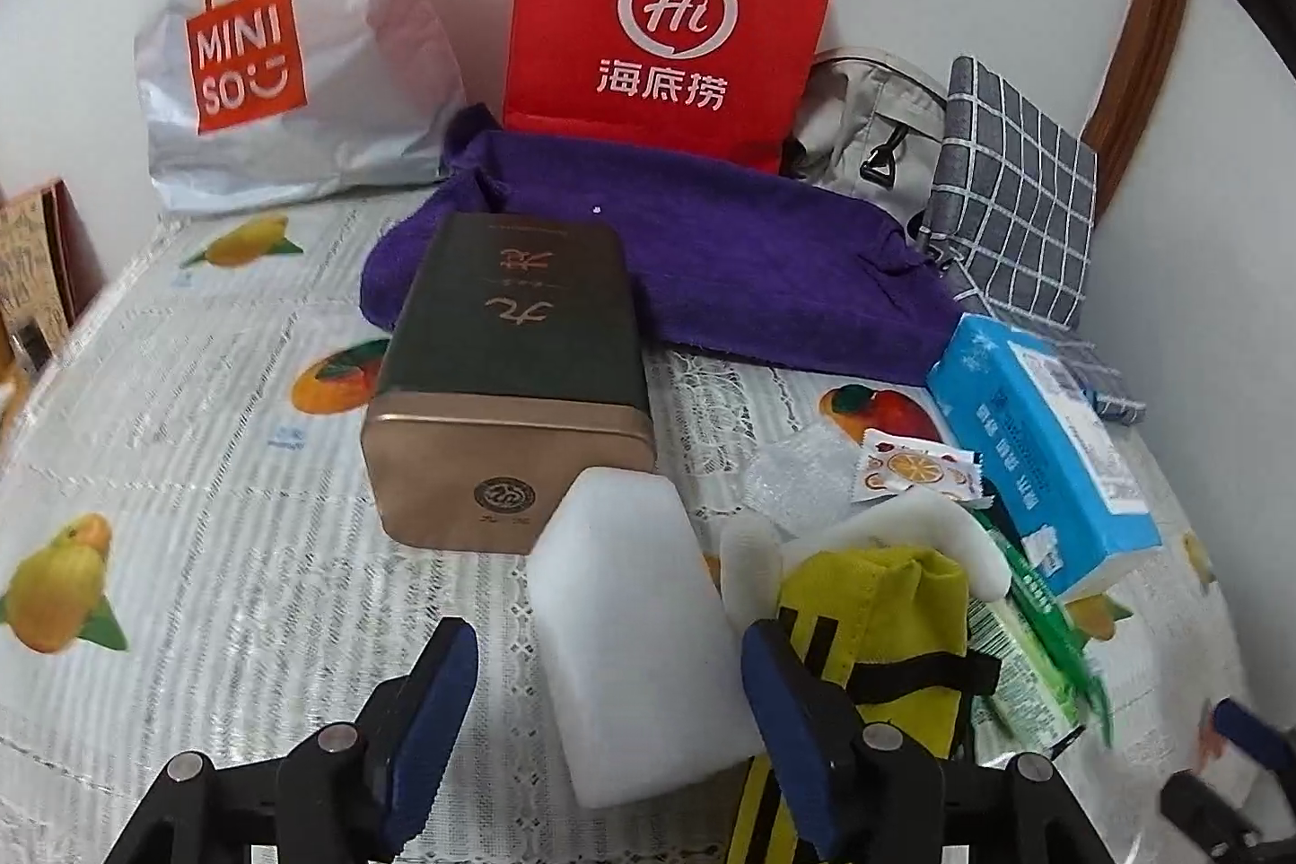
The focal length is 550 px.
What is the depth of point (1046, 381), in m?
0.226
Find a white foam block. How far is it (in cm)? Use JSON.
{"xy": [636, 636], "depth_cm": 11.7}
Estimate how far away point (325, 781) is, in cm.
6.2
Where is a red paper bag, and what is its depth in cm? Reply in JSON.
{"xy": [636, 29], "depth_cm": 28.7}
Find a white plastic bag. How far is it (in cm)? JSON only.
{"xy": [297, 69], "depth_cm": 21.2}
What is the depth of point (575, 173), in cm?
35.2
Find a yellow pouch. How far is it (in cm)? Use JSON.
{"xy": [871, 620], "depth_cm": 11.3}
